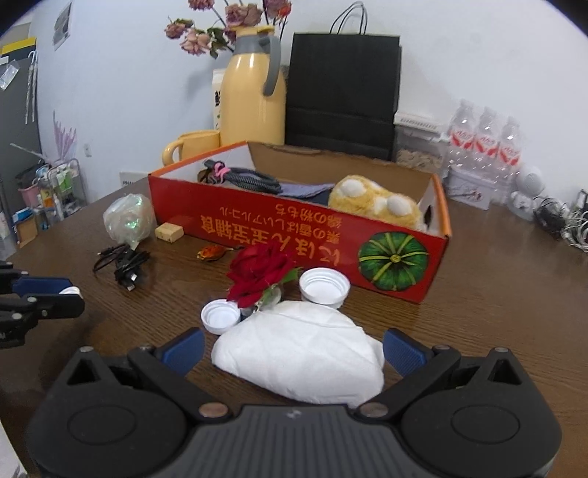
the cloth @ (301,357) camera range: 17 centimetres
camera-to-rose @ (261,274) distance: 19 centimetres
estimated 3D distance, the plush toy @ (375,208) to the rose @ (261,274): 13 centimetres
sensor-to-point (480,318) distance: 22 centimetres
